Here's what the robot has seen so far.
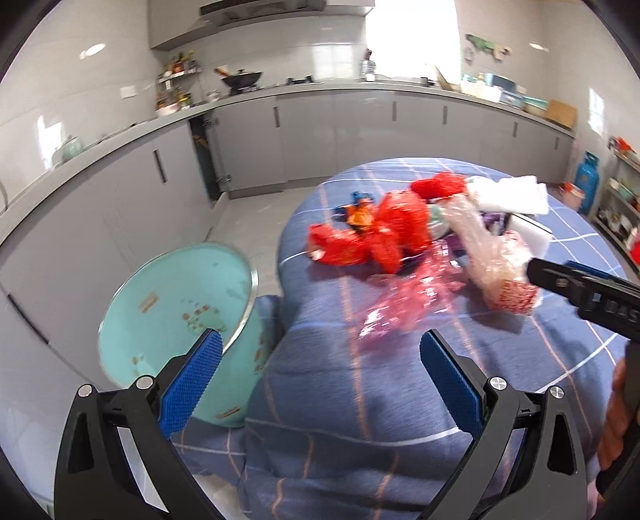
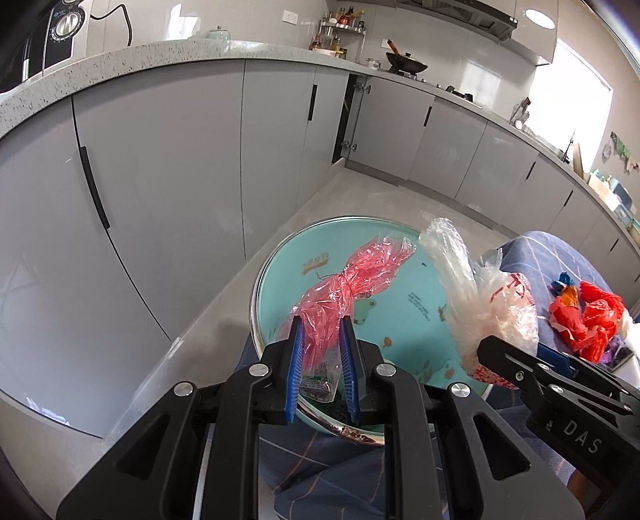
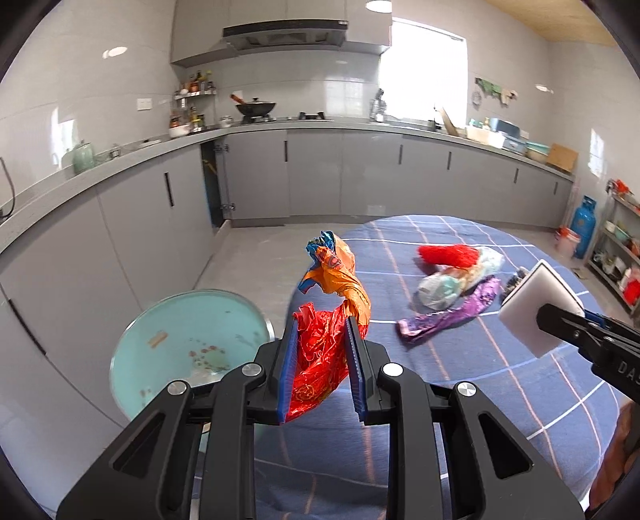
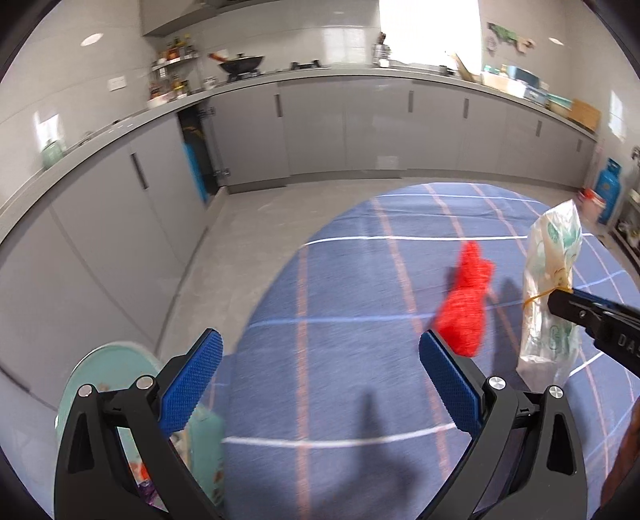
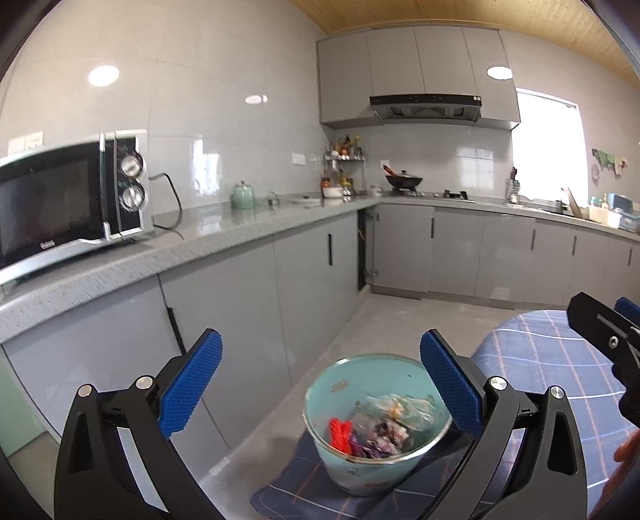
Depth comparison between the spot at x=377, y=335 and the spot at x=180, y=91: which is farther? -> The spot at x=377, y=335
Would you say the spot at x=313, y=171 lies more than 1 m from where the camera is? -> Yes
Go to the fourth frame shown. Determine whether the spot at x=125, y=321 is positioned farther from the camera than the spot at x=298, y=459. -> Yes
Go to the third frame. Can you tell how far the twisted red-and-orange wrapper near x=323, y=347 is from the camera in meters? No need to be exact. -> 0.12 m
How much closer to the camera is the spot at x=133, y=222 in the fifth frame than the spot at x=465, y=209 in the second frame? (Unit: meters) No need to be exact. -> 1.13 m
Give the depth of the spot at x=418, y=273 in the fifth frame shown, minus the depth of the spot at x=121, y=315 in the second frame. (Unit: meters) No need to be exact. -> 1.40 m
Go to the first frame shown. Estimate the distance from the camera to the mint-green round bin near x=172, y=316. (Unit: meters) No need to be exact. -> 0.34 m
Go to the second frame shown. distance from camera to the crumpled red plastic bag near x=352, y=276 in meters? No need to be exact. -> 0.15 m
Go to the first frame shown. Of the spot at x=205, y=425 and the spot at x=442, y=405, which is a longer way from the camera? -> The spot at x=205, y=425
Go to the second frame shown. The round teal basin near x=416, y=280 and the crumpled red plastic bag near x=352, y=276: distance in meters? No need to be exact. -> 0.17 m
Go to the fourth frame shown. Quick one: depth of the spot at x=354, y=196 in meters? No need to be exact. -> 1.51 m
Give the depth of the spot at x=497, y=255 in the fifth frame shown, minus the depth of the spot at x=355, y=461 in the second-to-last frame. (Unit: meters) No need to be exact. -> 1.36 m
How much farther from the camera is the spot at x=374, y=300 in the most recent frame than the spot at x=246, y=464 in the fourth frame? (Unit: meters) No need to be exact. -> 1.79 m
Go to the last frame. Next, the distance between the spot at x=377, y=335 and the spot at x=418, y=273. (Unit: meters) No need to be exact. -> 0.64 m
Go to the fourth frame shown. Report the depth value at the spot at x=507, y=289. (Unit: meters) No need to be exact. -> 0.19 m
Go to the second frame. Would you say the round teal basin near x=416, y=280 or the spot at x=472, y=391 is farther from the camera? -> The round teal basin near x=416, y=280
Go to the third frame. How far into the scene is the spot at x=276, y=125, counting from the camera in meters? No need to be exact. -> 1.46 m
